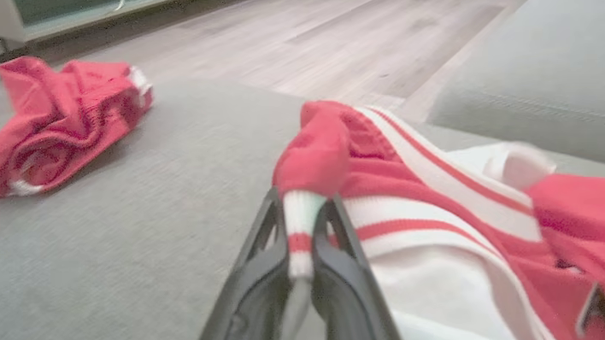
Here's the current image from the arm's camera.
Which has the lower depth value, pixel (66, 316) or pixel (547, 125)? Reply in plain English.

Pixel (66, 316) is closest.

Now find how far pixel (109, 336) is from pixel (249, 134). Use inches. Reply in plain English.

Somewhere around 8.7 inches.

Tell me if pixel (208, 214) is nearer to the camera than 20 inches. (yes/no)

Yes

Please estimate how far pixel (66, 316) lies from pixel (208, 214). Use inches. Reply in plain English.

Best guess: 4.1 inches.

